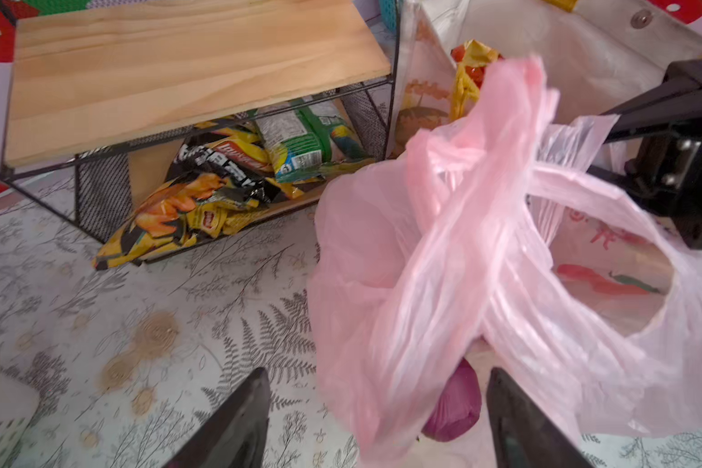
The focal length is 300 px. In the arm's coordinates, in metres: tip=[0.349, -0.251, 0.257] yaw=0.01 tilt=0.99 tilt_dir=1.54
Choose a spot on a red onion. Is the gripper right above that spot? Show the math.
Red onion: pixel (454, 416)
Where the gripper would land: (362, 394)
Error right in the image ~ 0.078 m
Error up in the image ~ -0.017 m
Image right, in the arm's axes = (cos(yaw), sin(yaw)) = (cos(0.01), sin(0.01)) = (1.000, 0.010)
Image up, in the arm's axes = (-sin(yaw), cos(yaw)) = (-0.010, 1.000)
Move = error right * image right + error up * image up = 0.078 * (1.000, 0.010) + (-0.017) * (-0.010, 1.000) = (0.078, -0.016) m
New position = tip + move = (0.349, -0.251) + (0.078, -0.016) = (0.427, -0.267) m
Length of the move = sqrt(0.078**2 + (-0.016)**2) = 0.080 m
Lined up (within 0.02 m)? 0.080 >= 0.02, so no
